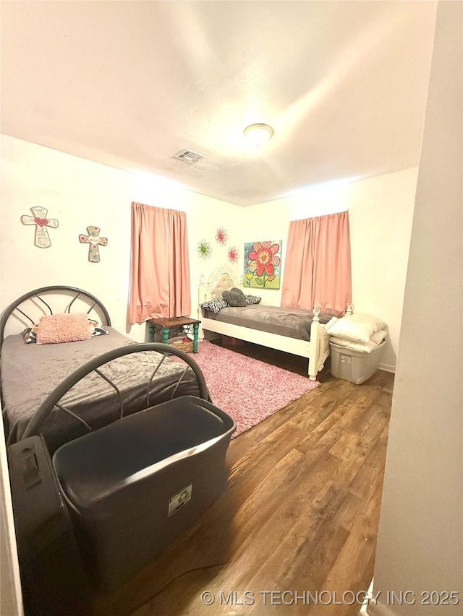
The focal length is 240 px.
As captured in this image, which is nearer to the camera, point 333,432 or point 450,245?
point 450,245

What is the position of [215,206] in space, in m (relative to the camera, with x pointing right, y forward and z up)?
(-0.26, 3.92, 1.66)

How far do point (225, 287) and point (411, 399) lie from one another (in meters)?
3.62

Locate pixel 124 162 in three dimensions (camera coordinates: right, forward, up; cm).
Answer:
(-119, 263, 162)

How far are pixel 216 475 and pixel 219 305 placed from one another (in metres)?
2.66

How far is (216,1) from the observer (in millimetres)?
1035

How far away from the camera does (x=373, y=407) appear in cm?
207

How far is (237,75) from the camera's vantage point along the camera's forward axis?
4.62ft

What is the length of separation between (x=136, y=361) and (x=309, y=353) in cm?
173

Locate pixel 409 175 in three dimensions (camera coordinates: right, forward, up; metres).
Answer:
(1.94, 2.60, 1.45)

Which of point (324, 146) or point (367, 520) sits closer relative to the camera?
point (367, 520)

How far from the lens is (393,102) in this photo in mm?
1599

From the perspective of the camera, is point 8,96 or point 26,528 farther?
point 8,96

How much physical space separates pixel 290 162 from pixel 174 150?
1.19 metres

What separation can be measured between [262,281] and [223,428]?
10.7 ft

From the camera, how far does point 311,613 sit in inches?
32.8

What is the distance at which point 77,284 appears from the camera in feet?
8.90

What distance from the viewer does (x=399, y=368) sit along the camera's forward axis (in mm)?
683

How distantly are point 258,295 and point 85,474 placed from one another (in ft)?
11.9

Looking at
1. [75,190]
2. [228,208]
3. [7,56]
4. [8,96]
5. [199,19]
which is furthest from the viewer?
[228,208]

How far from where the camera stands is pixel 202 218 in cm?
376

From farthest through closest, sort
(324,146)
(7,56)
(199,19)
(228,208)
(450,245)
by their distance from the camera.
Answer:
(228,208) → (324,146) → (7,56) → (199,19) → (450,245)

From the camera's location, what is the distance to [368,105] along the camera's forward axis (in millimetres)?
1629
